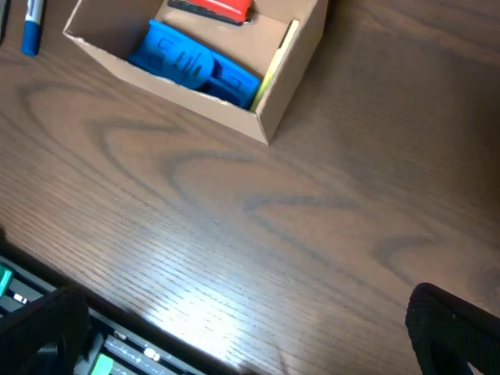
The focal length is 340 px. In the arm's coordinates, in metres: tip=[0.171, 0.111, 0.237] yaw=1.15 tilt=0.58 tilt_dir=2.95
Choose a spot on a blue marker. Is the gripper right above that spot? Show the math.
Blue marker: pixel (31, 43)
Where the gripper would land: (281, 254)
Error right in the image ≈ -0.291 m
Error up in the image ≈ 0.240 m
Image right, in the arm's axes = (cos(yaw), sin(yaw)) = (cos(1.15), sin(1.15)) = (0.408, 0.913)
Image up, in the arm's axes = (-sin(yaw), cos(yaw)) = (-0.913, 0.408)
Move = error right · image right + error up · image up = -0.291 · (0.408, 0.913) + 0.240 · (-0.913, 0.408) = (-0.338, -0.168) m
Target = tip + move = (0.171, 0.111) + (-0.338, -0.168) = (-0.167, -0.057) m
Distance to move = √((-0.338)² + (-0.168)²) = 0.377 m
Lined up (within 0.02 m)? 0.377 ≥ 0.02, so no
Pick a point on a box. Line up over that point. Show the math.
Box: pixel (107, 22)
Where the gripper would land: (281, 254)
Error right in the image ≈ -0.167 m
Error up in the image ≈ 0.226 m
Image right, in the arm's axes = (cos(yaw), sin(yaw)) = (cos(1.15), sin(1.15)) = (0.408, 0.913)
Image up, in the arm's axes = (-sin(yaw), cos(yaw)) = (-0.913, 0.408)
Move = error right · image right + error up · image up = -0.167 · (0.408, 0.913) + 0.226 · (-0.913, 0.408) = (-0.274, -0.060) m
Target = tip + move = (0.171, 0.111) + (-0.274, -0.060) = (-0.103, 0.051) m
Distance to move = √((-0.274)² + (-0.060)²) = 0.280 m
Lined up before the move (within 0.02 m)? 0.280 ≥ 0.02, so no
